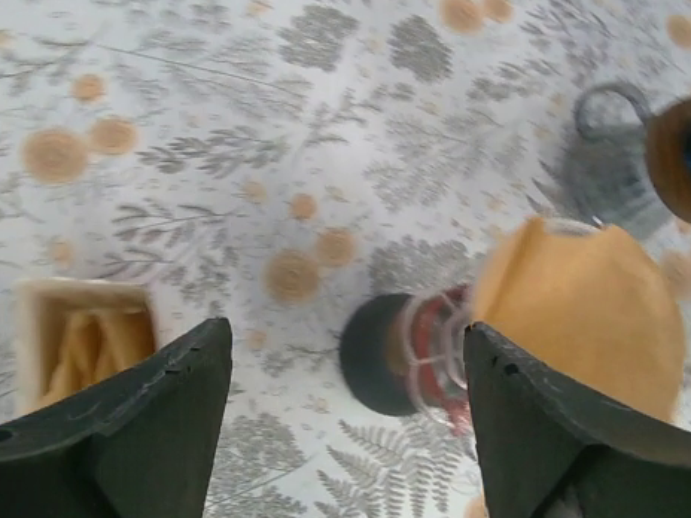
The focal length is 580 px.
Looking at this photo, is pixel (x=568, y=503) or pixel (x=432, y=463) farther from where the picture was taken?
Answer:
pixel (x=432, y=463)
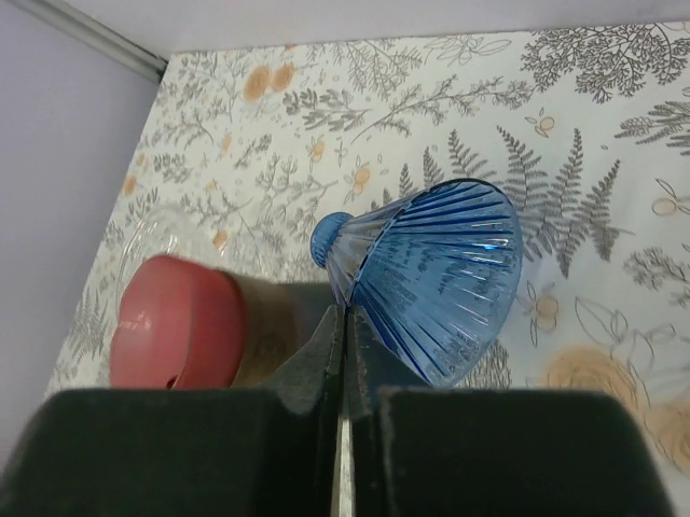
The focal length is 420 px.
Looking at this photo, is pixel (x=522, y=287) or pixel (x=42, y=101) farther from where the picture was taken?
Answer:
pixel (x=42, y=101)
